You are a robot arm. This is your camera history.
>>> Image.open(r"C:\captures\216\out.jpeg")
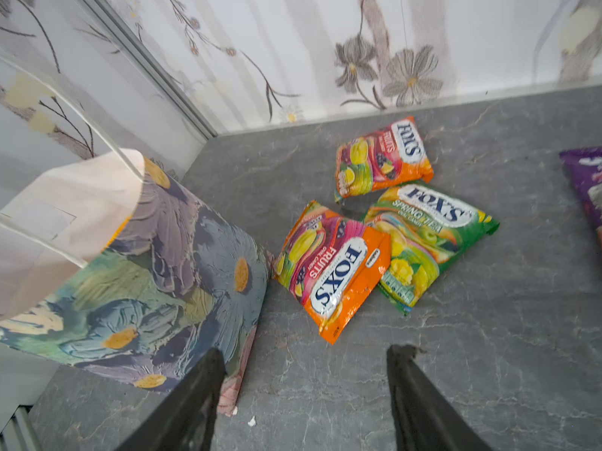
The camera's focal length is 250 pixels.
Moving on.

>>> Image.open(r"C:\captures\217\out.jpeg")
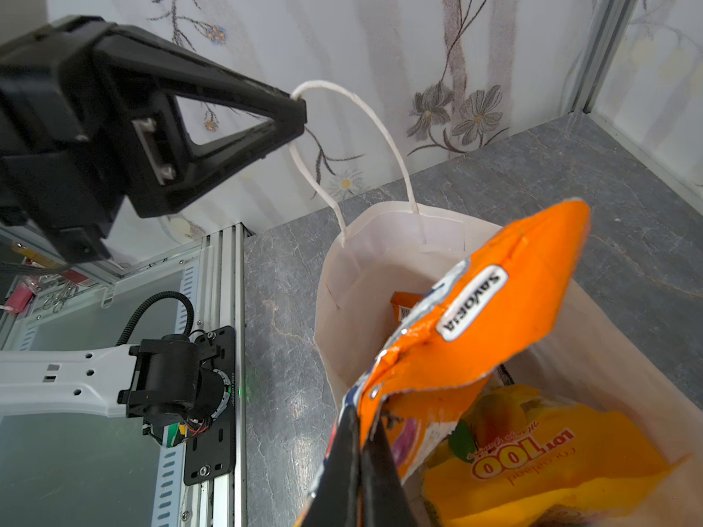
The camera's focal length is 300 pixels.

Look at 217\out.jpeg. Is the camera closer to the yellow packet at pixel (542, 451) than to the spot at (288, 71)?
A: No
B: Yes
B
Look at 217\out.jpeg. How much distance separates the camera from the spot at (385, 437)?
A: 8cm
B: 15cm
A
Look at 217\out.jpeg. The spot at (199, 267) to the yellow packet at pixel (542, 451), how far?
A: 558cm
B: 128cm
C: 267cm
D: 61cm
D
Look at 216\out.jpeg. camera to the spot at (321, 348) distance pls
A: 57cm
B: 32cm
B
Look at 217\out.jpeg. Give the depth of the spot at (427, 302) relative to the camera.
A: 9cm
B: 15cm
A
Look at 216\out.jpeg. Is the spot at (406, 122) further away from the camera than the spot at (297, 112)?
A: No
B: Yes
A
